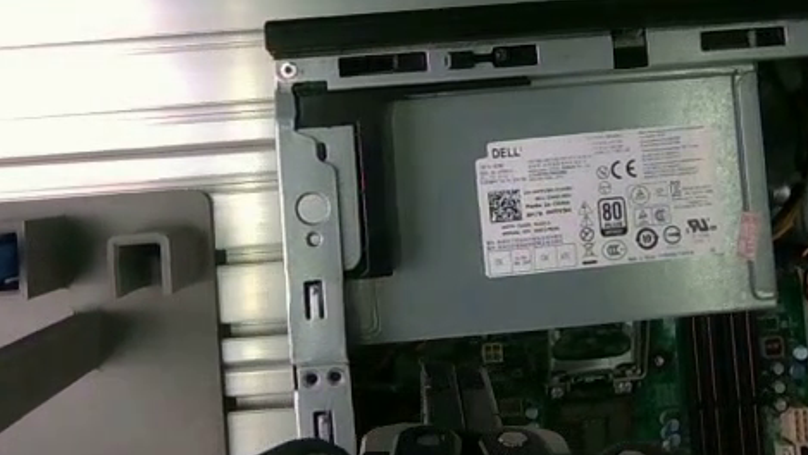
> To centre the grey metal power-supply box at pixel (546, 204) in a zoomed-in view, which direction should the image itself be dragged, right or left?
Left
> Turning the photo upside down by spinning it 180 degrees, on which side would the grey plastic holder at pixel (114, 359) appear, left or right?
Right
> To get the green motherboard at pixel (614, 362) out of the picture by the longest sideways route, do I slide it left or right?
Left
